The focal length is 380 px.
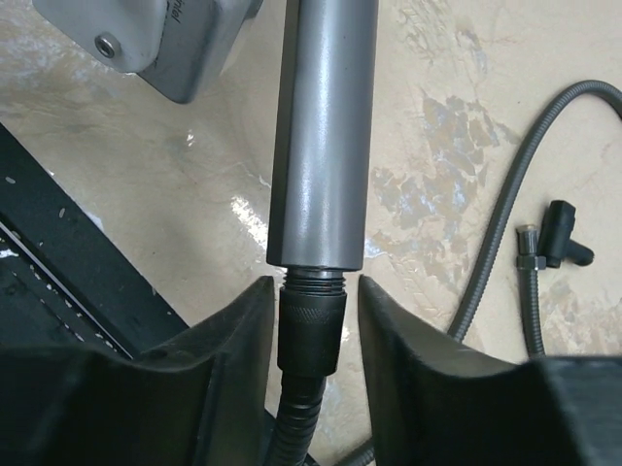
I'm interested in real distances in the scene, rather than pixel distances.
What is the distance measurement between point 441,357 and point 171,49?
89mm

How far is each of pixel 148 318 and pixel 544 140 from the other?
0.40 m

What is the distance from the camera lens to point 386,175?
316mm

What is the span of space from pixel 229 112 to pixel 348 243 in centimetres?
19.0

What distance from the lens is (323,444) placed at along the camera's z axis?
29.2cm

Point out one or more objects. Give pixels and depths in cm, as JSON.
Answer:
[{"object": "white housing", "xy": [124, 27], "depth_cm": 8.5}]

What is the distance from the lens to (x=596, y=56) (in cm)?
41.4

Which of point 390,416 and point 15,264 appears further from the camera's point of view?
point 15,264

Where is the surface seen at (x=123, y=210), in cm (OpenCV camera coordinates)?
(-12.5, -1.9, 24.5)

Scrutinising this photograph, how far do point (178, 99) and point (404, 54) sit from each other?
27.7 centimetres

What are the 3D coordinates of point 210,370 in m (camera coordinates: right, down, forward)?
(-0.019, 0.023, 0.065)

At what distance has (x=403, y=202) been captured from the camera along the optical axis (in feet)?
1.06

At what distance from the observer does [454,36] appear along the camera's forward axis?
34.5cm

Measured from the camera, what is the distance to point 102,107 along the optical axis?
24.1 centimetres

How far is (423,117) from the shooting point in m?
0.33

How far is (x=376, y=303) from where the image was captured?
0.11m

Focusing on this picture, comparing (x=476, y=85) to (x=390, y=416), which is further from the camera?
(x=476, y=85)

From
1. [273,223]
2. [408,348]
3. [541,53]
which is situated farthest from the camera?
[541,53]
